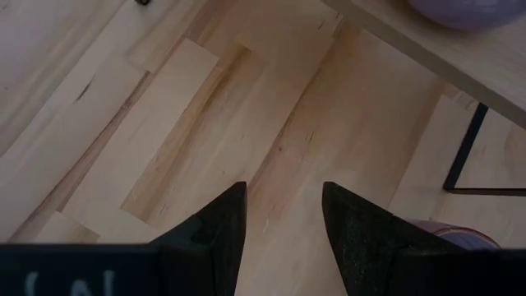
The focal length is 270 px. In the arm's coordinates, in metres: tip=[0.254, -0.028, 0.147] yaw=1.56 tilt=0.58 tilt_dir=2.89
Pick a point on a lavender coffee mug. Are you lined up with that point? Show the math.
Lavender coffee mug: pixel (464, 15)
Spot straight below the gripper: (251, 202)
Gap right in the picture ≈ 0.086 m
Gap up in the picture ≈ 0.086 m
Picture right, in the arm's axes = (cos(yaw), sin(yaw)) = (cos(1.56), sin(1.56)) = (0.011, 1.000)
Picture up, in the arm's axes = (-sin(yaw), cos(yaw)) = (-1.000, 0.011)
Move = gap right × picture right + gap up × picture up = 0.086 × (0.011, 1.000) + 0.086 × (-1.000, 0.011) = (-0.085, 0.087) m
New position = tip + move = (0.254, -0.028) + (-0.085, 0.087) = (0.169, 0.059) m
Distance to move = √((-0.085)² + 0.087²) = 0.122 m
Lined up (within 0.02 m)? 0.122 ≥ 0.02, so no
